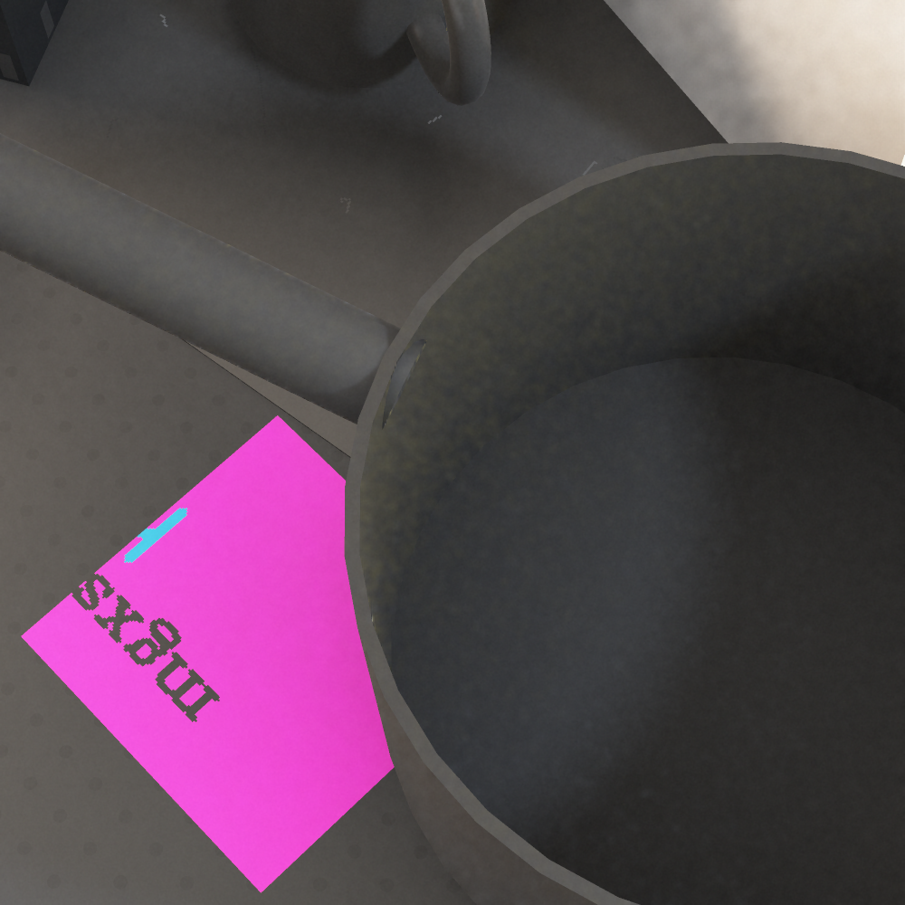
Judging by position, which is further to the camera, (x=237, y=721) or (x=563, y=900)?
(x=237, y=721)

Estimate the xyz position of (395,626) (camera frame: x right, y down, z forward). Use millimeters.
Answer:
(-13, 41, 489)

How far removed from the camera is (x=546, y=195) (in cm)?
43.1

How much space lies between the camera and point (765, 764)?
1.555 ft

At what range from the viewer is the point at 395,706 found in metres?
0.386

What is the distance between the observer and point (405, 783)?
445 millimetres

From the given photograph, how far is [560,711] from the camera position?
480 mm

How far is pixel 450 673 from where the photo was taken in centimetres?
48.4

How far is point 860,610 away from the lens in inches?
19.24

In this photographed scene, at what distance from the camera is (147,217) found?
0.420 meters

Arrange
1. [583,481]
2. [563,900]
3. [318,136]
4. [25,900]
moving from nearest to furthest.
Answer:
[563,900], [25,900], [583,481], [318,136]

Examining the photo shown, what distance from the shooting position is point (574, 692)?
1.580 feet

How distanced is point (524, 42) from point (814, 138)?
0.317 feet

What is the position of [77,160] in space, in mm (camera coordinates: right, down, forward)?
(-100, -78, 547)

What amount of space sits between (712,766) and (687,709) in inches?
0.57

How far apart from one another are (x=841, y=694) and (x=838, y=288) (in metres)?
0.095

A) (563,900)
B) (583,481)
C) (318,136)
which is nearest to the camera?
(563,900)

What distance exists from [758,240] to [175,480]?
155 millimetres

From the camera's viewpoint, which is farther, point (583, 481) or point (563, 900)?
point (583, 481)

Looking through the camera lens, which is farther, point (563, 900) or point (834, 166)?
point (834, 166)

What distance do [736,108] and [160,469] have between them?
0.572ft

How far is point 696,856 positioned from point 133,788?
13.1 cm

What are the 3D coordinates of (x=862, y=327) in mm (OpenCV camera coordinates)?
(97, -30, 488)
